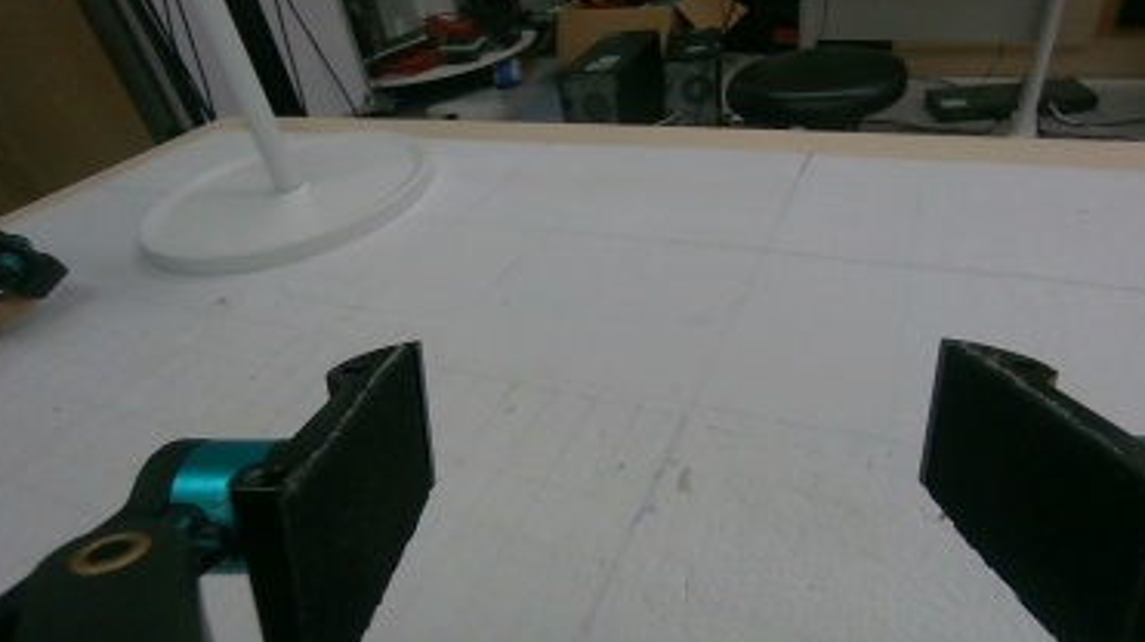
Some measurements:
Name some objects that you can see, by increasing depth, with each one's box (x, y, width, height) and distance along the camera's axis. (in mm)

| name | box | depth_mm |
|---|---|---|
| white round stand | [139, 133, 293, 142] | 464 |
| black round stool | [725, 46, 182, 84] | 1143 |
| black computer tower | [559, 31, 108, 92] | 1681 |
| cardboard box | [556, 3, 120, 62] | 2603 |

